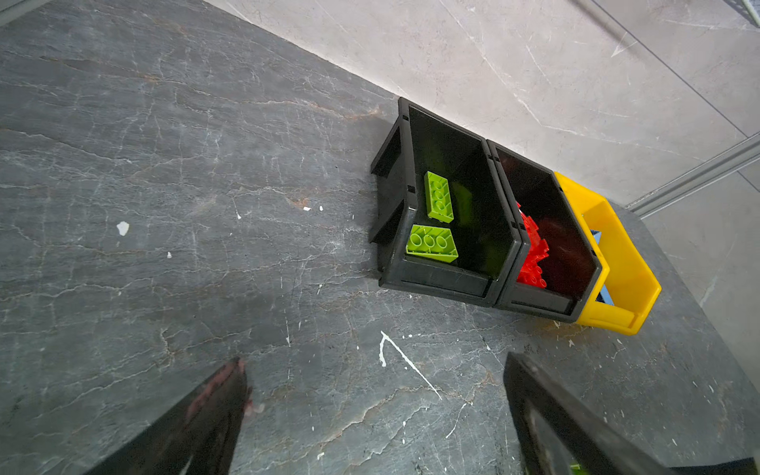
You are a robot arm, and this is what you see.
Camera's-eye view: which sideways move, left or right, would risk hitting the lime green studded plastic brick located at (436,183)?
Right.
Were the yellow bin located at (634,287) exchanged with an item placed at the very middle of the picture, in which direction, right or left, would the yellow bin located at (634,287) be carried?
Left.
